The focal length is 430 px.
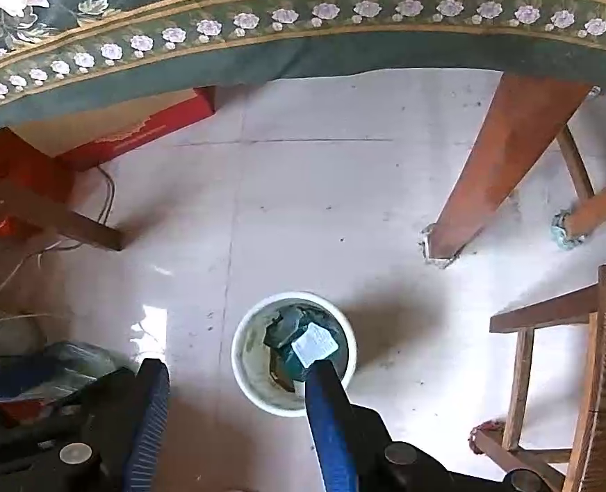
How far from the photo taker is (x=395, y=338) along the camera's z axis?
0.758 metres

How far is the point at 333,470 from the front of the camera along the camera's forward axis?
84mm

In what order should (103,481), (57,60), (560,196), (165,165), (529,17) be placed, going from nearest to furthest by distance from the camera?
1. (103,481)
2. (529,17)
3. (57,60)
4. (560,196)
5. (165,165)

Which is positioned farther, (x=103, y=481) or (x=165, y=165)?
(x=165, y=165)

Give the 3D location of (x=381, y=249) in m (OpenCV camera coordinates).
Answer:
(0.149, 0.006, 0.797)

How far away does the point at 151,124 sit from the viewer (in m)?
0.858

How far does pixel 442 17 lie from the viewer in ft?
0.491

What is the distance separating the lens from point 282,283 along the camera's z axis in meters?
0.811

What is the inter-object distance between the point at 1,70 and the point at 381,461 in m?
0.246

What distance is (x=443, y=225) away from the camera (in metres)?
0.634

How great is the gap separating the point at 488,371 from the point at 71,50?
2.568 feet

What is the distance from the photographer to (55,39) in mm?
160

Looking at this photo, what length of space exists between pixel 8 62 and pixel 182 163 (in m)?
0.742

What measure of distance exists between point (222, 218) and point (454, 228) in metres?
0.467

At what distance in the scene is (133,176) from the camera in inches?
35.98

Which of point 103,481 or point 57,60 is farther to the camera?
point 57,60

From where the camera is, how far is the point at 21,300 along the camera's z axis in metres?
0.890

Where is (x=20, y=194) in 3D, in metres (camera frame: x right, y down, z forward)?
(-0.449, -0.089, 0.578)

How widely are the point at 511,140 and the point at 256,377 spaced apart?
0.506 m

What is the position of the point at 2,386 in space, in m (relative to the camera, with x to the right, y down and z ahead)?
(-0.146, 0.069, 0.165)

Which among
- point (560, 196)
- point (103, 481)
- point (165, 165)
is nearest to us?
point (103, 481)

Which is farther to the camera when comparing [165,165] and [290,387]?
[165,165]

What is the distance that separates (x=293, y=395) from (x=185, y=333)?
277 mm
